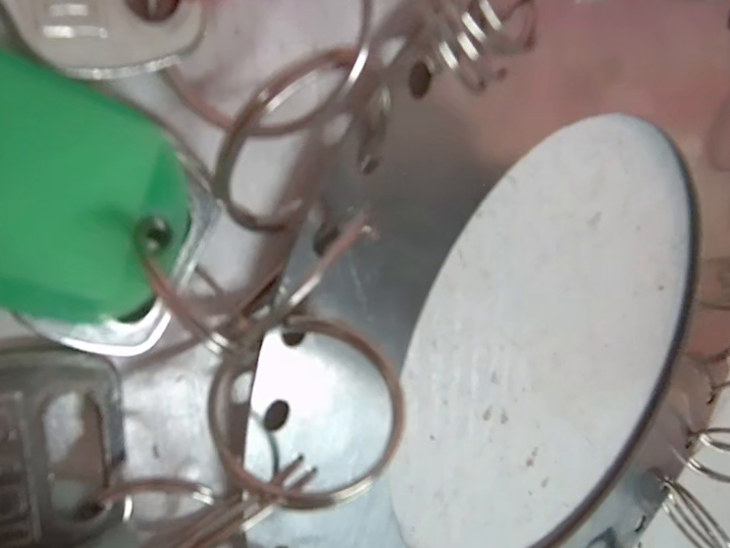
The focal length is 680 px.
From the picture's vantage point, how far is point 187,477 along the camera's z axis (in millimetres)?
88

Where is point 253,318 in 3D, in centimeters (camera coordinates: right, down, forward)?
(-1.5, 0.6, 8.9)

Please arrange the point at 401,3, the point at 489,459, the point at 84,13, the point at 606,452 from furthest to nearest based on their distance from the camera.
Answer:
the point at 606,452 → the point at 489,459 → the point at 401,3 → the point at 84,13

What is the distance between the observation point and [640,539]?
0.18 metres

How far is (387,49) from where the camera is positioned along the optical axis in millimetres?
93

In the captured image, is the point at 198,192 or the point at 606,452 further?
the point at 606,452

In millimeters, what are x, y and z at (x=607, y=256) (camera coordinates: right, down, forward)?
(44, -2, 138)

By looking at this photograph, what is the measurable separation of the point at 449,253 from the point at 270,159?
0.117 ft

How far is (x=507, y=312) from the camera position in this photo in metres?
0.12

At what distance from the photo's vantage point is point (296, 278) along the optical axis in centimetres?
9.0

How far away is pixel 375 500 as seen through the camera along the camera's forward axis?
0.11 metres

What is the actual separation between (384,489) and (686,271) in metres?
0.09

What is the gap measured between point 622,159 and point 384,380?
0.198 ft

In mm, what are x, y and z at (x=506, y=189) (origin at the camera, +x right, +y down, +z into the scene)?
(21, -12, 114)

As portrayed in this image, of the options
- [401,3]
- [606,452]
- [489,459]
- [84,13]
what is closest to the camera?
[84,13]

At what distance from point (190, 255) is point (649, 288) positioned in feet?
0.34

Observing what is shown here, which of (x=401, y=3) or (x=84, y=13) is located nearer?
(x=84, y=13)

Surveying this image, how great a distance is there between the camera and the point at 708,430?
7.36 inches

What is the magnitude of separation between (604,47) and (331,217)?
56 millimetres

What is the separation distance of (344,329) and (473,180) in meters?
0.03

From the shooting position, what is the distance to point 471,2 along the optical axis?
0.325ft

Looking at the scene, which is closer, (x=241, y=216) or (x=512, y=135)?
(x=241, y=216)

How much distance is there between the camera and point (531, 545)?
150mm
